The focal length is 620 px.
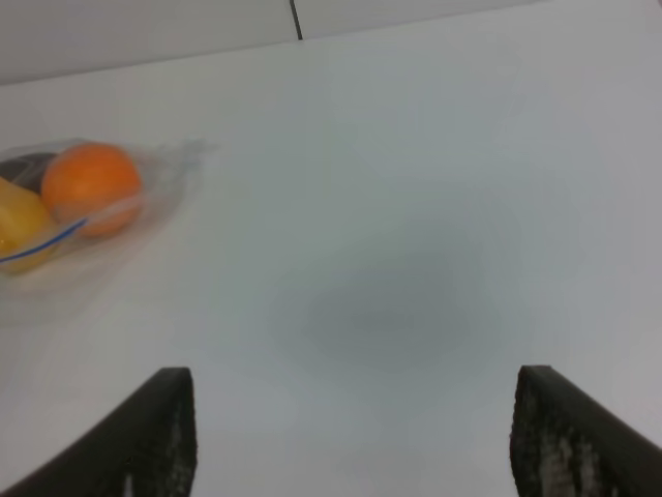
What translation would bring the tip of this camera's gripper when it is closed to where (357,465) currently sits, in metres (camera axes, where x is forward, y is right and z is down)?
(0.252, 0.012, 0.095)

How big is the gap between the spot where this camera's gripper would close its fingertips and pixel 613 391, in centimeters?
4.6

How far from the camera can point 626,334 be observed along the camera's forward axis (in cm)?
39.6

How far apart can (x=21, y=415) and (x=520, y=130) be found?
0.441 meters

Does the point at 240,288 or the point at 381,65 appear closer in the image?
the point at 240,288

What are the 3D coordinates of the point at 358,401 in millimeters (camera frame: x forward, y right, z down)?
(397, 19, 95)

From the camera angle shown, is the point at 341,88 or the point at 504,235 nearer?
the point at 504,235

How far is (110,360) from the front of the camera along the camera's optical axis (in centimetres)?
45.5

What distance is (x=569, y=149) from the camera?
1.657ft

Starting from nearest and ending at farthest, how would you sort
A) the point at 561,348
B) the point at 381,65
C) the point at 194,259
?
the point at 561,348 → the point at 194,259 → the point at 381,65

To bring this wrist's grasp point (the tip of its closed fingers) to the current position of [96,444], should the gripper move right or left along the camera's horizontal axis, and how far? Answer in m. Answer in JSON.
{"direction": "left", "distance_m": 0.044}

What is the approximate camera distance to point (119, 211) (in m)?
0.518

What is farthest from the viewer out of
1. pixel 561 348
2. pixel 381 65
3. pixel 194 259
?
pixel 381 65

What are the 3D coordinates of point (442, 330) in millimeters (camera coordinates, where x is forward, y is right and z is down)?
(420, 76, 53)

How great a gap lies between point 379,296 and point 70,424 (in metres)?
0.354

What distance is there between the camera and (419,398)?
392 millimetres

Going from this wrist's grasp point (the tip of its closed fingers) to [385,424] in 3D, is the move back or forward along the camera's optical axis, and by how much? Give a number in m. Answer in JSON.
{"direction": "forward", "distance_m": 0.265}

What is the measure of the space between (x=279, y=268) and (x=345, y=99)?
20.4cm

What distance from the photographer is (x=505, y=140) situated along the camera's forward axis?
524mm

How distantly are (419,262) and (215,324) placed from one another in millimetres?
156

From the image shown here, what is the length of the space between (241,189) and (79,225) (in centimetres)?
13.5

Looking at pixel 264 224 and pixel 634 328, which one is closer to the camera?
pixel 634 328

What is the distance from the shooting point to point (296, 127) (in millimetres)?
582

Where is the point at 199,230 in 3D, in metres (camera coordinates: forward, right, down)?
(0.520, -0.108, -0.018)

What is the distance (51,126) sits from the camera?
2.132ft

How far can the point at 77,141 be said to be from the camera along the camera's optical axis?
0.629 meters

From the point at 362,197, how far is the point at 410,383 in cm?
17.3
